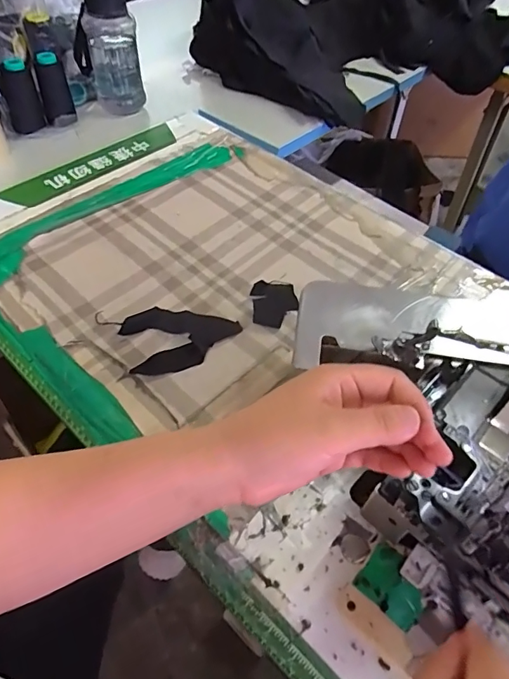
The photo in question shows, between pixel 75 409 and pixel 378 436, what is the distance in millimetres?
349

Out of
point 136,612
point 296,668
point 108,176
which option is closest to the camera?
point 296,668

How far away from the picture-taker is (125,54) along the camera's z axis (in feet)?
2.773

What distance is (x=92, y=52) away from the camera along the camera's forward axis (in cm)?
84.6

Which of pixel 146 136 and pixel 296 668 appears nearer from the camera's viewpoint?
pixel 296 668

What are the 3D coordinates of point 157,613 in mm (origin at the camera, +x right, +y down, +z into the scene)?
(-213, 603, 1024)

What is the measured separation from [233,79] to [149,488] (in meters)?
0.937

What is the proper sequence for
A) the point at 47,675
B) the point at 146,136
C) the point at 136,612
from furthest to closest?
the point at 136,612 → the point at 146,136 → the point at 47,675

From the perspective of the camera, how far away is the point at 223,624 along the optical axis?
1.014m

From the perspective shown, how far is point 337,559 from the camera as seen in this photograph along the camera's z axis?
0.391 m

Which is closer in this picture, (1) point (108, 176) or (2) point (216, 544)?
(2) point (216, 544)

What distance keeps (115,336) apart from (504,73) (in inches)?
45.94

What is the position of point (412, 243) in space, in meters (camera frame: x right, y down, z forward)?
(0.225, -0.137, 0.656)

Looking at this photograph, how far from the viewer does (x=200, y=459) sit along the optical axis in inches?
10.22

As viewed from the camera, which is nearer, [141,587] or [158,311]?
[158,311]

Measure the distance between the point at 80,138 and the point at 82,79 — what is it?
16.0cm

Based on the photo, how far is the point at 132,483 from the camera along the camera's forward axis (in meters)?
0.267

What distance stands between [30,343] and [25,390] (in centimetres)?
51.8

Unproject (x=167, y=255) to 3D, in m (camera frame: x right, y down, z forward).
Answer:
(-0.117, -0.113, 0.622)

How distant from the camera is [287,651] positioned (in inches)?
14.16

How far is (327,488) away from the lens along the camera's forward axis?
16.90 inches

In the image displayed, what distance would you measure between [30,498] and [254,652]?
90.1 cm

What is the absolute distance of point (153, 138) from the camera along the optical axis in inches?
31.99
